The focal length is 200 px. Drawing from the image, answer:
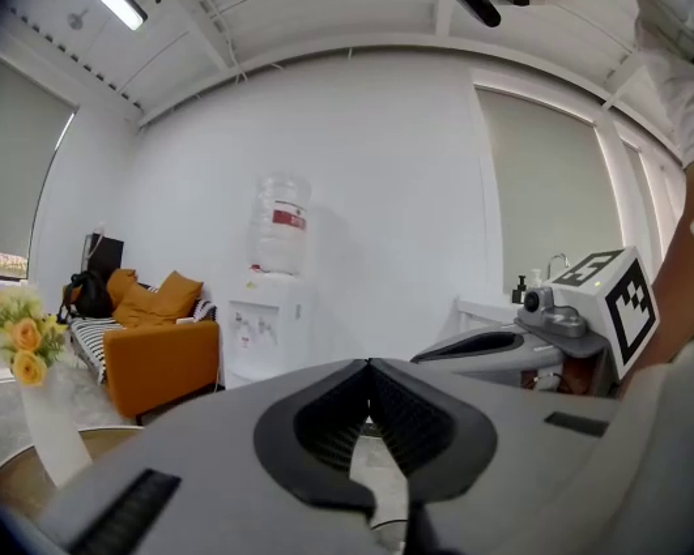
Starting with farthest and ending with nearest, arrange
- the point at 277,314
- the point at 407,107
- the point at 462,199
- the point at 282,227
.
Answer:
the point at 407,107 → the point at 462,199 → the point at 282,227 → the point at 277,314

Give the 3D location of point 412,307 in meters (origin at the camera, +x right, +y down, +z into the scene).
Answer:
(0.322, 0.154, 0.946)

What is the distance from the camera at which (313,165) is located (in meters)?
1.097

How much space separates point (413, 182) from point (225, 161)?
1.408m

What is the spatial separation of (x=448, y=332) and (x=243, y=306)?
0.951 m

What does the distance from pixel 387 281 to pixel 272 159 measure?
1096 mm

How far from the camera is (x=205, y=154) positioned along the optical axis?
133.8cm

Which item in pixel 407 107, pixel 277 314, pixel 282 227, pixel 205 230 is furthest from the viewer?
pixel 205 230

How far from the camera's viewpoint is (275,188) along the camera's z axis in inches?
32.30

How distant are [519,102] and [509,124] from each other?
41.4 cm

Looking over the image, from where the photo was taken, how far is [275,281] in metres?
0.763

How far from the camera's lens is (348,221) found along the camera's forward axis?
103.0cm

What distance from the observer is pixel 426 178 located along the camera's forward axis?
951 millimetres

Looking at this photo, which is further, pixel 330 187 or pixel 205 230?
pixel 205 230

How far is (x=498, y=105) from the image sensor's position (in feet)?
3.187

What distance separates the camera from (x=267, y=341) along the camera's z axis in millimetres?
770

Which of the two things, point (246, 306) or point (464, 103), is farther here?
point (464, 103)

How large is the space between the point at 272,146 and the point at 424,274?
4.281 feet

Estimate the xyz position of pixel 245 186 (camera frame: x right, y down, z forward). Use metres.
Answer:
(-0.709, -0.609, 1.198)

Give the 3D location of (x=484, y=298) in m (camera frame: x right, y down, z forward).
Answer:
(0.650, 0.112, 0.814)

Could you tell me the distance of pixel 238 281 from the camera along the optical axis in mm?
787

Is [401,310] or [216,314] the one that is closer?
[401,310]

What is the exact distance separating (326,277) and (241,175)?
0.977 meters
